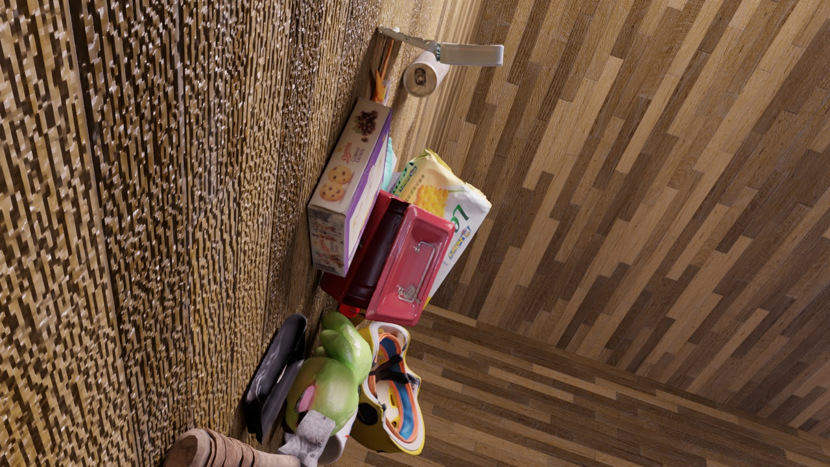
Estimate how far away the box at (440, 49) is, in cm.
69.1
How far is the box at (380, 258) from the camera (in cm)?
78.0
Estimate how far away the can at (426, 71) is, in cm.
93.7
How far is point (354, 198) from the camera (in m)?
0.63
